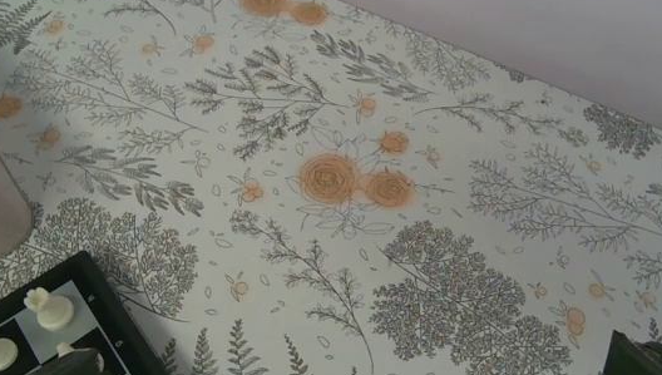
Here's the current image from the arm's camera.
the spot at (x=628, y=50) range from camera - 14.3 in
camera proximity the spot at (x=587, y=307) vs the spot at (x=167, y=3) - the spot at (x=587, y=307)
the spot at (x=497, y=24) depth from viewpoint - 15.8 in
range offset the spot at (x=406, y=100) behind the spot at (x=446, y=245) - 2.3 in
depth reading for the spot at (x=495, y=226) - 13.8 in
